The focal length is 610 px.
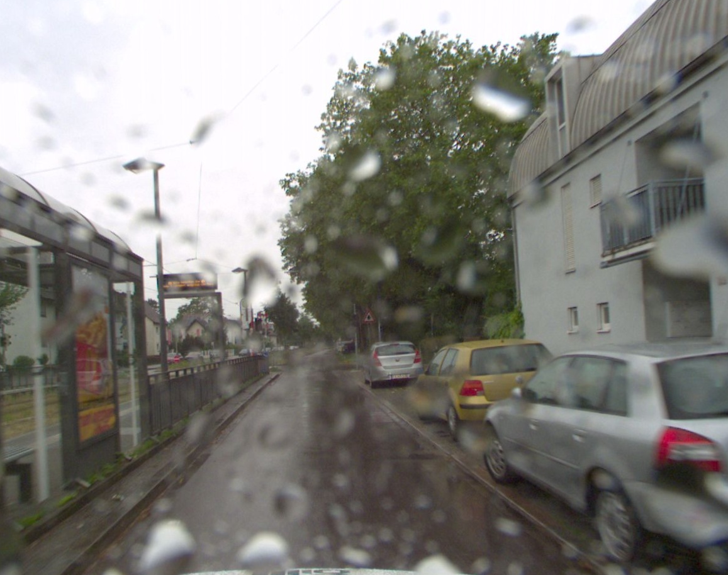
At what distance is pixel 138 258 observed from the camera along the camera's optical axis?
317 inches

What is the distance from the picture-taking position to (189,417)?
10.4 metres

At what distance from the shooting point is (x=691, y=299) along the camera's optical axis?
13296 mm

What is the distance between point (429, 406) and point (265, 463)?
4031 millimetres

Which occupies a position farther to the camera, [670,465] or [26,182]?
[26,182]

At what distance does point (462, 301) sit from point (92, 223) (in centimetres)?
2550

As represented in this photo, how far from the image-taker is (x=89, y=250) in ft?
20.1

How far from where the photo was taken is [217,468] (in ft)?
24.4

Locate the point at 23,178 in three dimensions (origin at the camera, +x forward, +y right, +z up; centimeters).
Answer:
(561, -329, 103)

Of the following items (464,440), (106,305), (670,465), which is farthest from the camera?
(464,440)

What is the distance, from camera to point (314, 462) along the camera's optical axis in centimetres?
777

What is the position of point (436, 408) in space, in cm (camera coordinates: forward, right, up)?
(1028, 114, -202)

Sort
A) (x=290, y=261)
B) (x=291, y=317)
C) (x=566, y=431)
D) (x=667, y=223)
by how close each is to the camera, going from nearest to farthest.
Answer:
(x=566, y=431) < (x=667, y=223) < (x=290, y=261) < (x=291, y=317)

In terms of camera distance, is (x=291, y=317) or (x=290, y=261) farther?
(x=291, y=317)

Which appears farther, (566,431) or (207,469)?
(207,469)

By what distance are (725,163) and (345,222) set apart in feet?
58.2

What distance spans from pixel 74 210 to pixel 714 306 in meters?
10.2

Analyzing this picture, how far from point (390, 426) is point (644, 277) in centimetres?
886

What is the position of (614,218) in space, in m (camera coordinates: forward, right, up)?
(12.69, 4.74, 1.26)

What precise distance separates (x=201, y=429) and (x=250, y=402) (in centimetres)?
584

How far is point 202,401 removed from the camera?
12.2 metres

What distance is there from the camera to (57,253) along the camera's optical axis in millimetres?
5521

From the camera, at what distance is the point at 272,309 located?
54.6 metres
